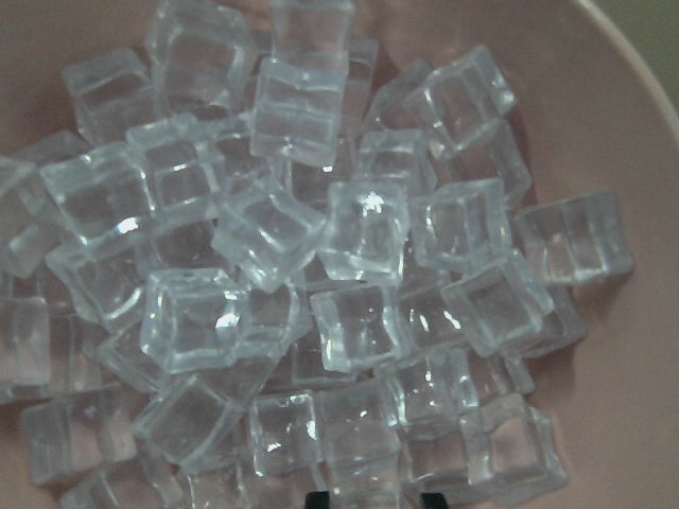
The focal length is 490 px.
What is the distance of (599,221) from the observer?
142mm

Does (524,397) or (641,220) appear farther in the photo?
(524,397)

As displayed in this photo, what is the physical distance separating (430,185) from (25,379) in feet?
0.443

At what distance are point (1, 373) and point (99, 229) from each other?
5.1cm

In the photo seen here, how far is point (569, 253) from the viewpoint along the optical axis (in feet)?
0.481

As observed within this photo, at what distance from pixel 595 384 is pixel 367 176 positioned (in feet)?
0.306

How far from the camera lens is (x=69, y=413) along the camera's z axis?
149mm

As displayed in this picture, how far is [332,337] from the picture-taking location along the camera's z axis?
15.2 centimetres

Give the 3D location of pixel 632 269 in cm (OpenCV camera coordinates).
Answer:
(8.2, 0.3, 13.8)

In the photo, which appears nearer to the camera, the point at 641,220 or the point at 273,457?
the point at 641,220

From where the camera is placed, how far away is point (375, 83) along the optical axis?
0.162 meters

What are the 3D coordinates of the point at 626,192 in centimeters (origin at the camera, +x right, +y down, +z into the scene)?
(7.9, -1.8, 13.5)

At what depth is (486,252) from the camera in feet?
0.486

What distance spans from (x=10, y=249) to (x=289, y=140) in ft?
0.280

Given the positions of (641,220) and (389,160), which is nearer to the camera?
(641,220)

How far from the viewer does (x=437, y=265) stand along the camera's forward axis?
0.148m

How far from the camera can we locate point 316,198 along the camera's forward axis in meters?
0.154

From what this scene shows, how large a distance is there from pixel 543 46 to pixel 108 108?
12.4 cm

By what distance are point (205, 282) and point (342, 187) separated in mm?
49

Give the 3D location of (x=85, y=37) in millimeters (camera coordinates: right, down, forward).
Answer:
(-74, -64, 143)

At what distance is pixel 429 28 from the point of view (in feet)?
0.486
